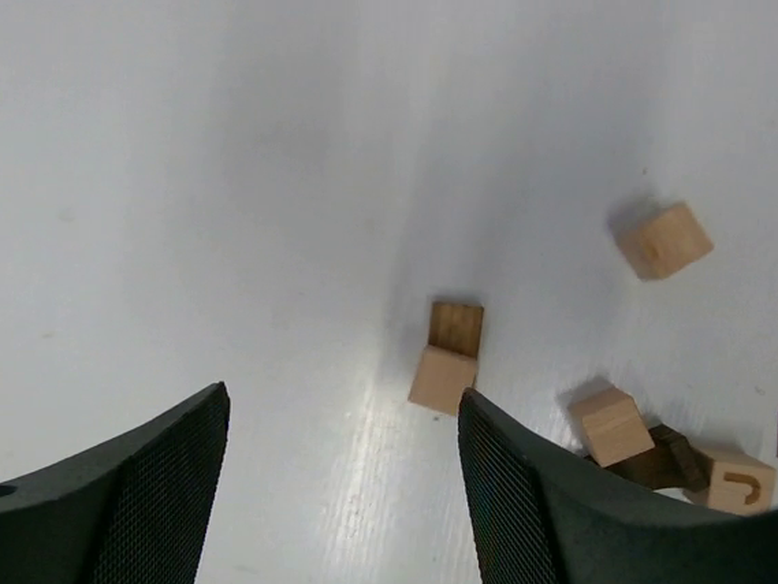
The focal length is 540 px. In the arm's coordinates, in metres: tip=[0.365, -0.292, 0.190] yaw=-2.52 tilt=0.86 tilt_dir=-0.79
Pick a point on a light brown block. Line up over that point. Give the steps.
Light brown block: at (607, 416)
Where the gripper would land: (409, 350)
Error right in the picture ≈ 0.108 m
Error up in the picture ≈ -0.031 m
Picture right, in the arm's axes = (cos(yaw), sin(yaw)) = (cos(-2.52), sin(-2.52)) = (-0.813, -0.582)
Picture up, in the arm's axes = (-sin(yaw), cos(yaw)) = (0.582, -0.813)
Move = error right × picture right + error up × picture up = 0.108 × (-0.813, -0.582) + (-0.031) × (0.582, -0.813) = (-0.106, -0.038) m
Goal = tip + move = (0.365, -0.292) + (-0.106, -0.038) = (0.259, -0.330) m
Distance to move = √((-0.106)² + (-0.038)²) = 0.113 m
Lined up to begin with (within 0.02 m)? 0.113 ≥ 0.02, so no
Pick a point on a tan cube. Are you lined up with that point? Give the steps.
Tan cube: at (447, 372)
Where the gripper would land: (409, 350)
Error right in the picture ≈ 0.025 m
Error up in the picture ≈ -0.008 m
Picture right, in the arm's axes = (cos(yaw), sin(yaw)) = (cos(-2.52), sin(-2.52)) = (-0.813, -0.582)
Picture up, in the arm's axes = (-sin(yaw), cos(yaw)) = (0.582, -0.813)
Move = error right × picture right + error up × picture up = 0.025 × (-0.813, -0.582) + (-0.008) × (0.582, -0.813) = (-0.025, -0.008) m
Goal = tip + move = (0.365, -0.292) + (-0.025, -0.008) = (0.340, -0.300) m
Distance to move = √((-0.025)² + (-0.008)²) = 0.026 m
Lined up (within 0.02 m)? 0.026 ≥ 0.02, so no
